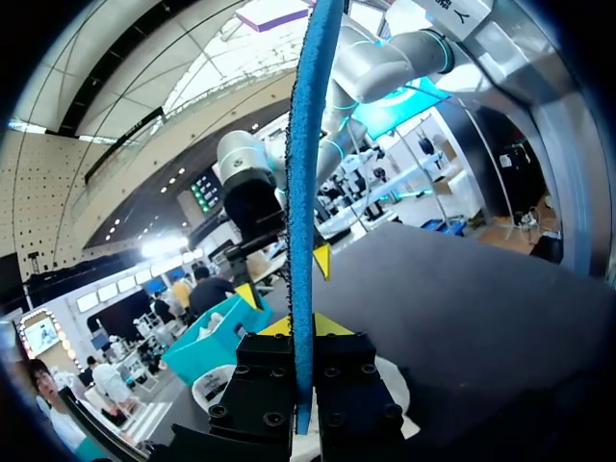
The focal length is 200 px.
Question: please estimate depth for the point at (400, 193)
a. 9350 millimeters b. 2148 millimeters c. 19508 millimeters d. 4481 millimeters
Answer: d

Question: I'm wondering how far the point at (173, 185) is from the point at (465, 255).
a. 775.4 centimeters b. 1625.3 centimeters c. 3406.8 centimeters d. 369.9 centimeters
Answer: a

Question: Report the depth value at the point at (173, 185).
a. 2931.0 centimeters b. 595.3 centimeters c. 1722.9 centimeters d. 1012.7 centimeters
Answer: b

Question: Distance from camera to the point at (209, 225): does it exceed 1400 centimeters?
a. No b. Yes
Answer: a

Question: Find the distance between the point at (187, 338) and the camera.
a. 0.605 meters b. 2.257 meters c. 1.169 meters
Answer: a

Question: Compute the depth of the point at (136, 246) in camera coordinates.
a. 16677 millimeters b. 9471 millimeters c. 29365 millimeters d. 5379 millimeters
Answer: d

